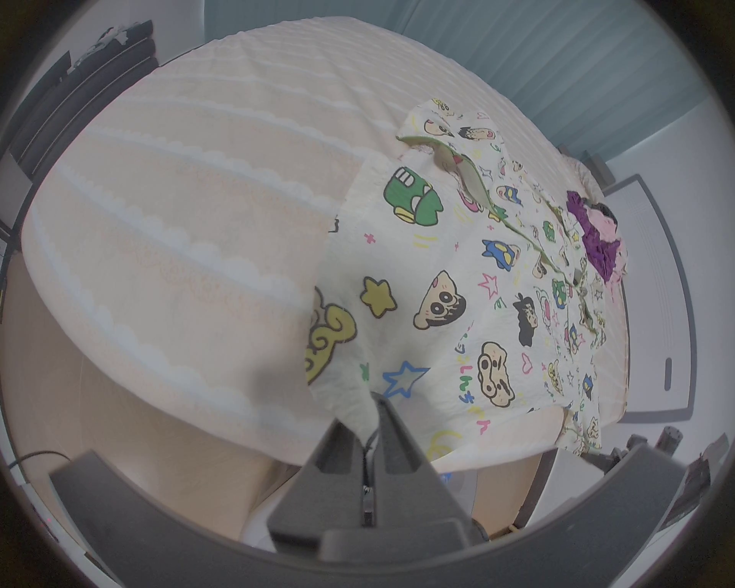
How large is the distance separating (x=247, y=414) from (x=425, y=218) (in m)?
0.193

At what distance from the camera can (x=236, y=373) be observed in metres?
0.100

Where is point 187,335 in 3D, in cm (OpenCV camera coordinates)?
(-10.9, 2.5, 9.5)

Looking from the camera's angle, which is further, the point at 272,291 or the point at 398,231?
the point at 398,231

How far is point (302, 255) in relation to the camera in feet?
0.423

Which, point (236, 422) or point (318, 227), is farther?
point (318, 227)

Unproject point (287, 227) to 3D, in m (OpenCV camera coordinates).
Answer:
(-0.055, -0.046, 0.130)

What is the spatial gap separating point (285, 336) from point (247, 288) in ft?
0.127

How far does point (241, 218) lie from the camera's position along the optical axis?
12.0cm

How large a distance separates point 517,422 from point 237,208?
1.089ft

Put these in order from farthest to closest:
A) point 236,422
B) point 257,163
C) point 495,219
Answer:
1. point 495,219
2. point 257,163
3. point 236,422

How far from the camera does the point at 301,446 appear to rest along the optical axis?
0.102 meters

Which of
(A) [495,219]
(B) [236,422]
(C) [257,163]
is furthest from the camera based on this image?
(A) [495,219]

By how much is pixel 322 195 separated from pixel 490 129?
0.312m

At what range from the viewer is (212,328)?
101 millimetres

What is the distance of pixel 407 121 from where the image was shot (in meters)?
0.201

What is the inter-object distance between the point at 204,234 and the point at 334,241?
0.303ft

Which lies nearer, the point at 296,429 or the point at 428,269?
the point at 296,429

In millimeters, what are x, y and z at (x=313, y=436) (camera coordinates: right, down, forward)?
(-33, 90, 106)

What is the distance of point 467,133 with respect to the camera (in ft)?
0.743

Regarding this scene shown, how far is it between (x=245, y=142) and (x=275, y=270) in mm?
131

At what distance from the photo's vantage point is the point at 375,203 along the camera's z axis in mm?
148

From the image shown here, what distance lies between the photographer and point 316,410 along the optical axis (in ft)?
0.362
